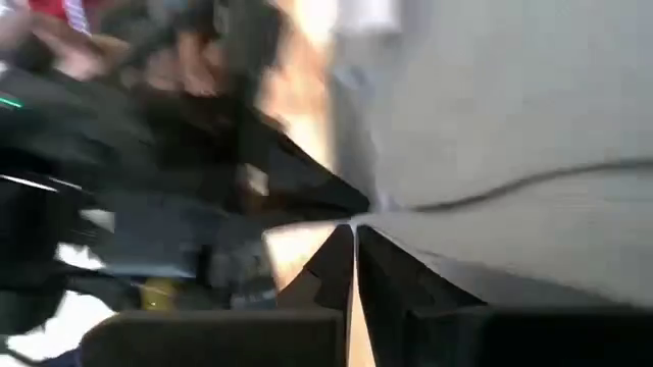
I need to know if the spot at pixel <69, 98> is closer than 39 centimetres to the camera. Yes.
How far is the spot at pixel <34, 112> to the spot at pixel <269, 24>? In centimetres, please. Best guess: 13.2 centimetres.
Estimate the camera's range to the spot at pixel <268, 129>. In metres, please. Somewhere near 0.182 metres.
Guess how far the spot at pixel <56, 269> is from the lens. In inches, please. 6.4 inches.
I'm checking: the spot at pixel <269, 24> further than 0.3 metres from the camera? No.
